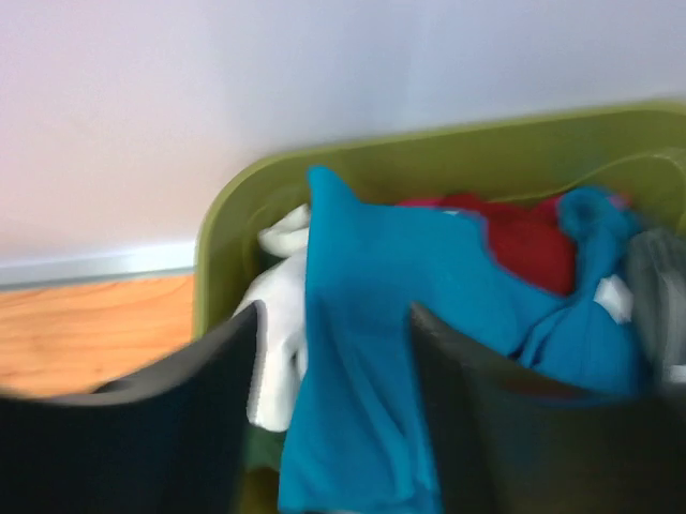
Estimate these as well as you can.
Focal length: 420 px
Of the surface at (667, 345) and the surface at (64, 289), nearest the camera position is the surface at (667, 345).
The surface at (105, 190) lies at roughly 13.7 inches from the camera.
distance from the surface at (194, 422) to the surface at (184, 383) is roughly 0.3 inches
Between the surface at (184, 383) and the surface at (680, 298), the more distant from the lens is the surface at (680, 298).
